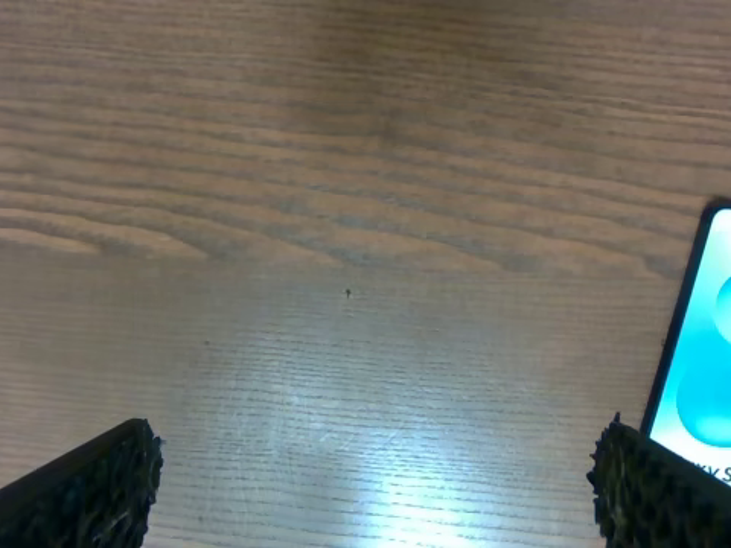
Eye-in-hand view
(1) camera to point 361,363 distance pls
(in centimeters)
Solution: 27.7 cm
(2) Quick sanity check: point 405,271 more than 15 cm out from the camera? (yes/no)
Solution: Yes
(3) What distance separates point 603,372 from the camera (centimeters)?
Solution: 27.4 cm
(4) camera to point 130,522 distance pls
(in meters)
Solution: 0.087 m
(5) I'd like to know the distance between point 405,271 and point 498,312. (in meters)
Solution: 0.056 m
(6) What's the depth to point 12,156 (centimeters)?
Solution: 27.1 cm
